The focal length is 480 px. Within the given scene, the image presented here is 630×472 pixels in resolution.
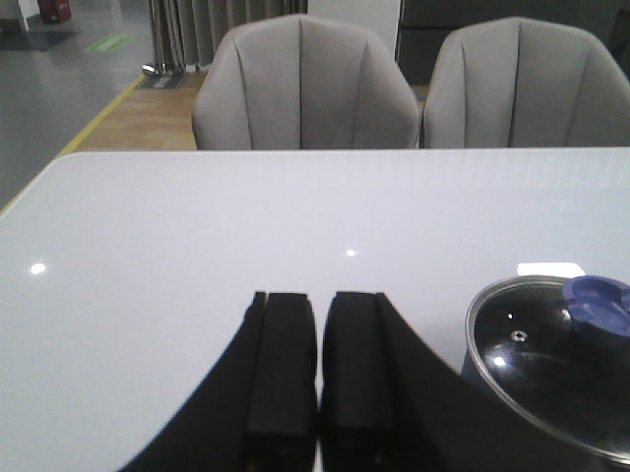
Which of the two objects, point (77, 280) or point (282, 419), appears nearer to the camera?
point (282, 419)

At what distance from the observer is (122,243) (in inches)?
24.77

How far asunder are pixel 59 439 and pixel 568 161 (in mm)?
855

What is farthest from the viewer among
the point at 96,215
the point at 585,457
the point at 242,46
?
the point at 242,46

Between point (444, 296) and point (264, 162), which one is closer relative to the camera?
point (444, 296)

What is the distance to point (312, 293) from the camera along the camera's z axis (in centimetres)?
54.8

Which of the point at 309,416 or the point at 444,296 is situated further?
the point at 444,296

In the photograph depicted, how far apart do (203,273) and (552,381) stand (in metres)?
0.387

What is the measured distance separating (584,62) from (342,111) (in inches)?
23.03

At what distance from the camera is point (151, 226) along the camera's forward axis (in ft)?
2.177

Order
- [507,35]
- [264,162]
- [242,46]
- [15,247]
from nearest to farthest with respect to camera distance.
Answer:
[15,247] < [264,162] < [242,46] < [507,35]

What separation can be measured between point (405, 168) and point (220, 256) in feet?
1.234

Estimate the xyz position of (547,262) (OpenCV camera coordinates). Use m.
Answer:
(0.290, 0.057, 0.611)

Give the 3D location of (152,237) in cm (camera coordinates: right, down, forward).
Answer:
(-21.5, 2.8, 64.1)

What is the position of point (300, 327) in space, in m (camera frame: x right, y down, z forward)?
(-0.003, 0.023, 0.102)

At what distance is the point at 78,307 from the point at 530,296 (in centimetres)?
45.2

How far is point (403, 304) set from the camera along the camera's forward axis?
535 millimetres

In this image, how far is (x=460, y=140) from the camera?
1.143 metres

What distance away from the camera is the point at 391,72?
106.7cm

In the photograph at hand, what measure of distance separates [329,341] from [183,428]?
39 millimetres

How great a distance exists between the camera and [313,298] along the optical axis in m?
0.542

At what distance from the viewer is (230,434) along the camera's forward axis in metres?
0.069

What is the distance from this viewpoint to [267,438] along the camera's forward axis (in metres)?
0.074
